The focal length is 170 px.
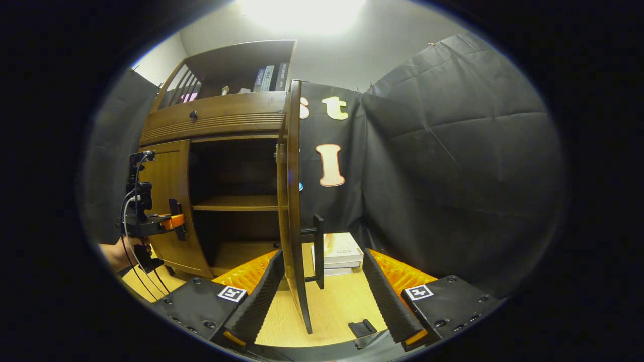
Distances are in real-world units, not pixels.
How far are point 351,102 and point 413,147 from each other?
297mm

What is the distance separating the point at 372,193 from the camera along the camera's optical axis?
1.189ft

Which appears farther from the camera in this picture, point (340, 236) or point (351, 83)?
point (351, 83)

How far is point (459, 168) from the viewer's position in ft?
0.563

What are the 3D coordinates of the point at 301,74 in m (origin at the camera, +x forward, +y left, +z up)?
(0.429, 0.077, 0.435)

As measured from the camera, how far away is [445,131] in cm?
18.8

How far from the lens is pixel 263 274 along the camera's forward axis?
0.088 metres

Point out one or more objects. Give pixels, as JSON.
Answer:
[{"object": "drawer knob", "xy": [192, 114]}]

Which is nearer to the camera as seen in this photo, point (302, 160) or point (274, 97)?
point (274, 97)

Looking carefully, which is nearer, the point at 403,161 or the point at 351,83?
the point at 403,161

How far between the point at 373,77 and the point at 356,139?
17.13 inches

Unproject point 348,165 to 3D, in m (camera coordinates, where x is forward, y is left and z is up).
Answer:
(0.402, -0.064, 0.055)

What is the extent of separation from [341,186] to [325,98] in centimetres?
30.6

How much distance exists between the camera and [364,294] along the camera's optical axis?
5.91 inches

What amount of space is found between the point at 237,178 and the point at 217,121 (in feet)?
0.493

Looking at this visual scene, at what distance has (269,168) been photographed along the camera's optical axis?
10.52 inches

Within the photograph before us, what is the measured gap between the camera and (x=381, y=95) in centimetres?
33.8

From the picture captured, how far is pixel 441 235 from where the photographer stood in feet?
0.633
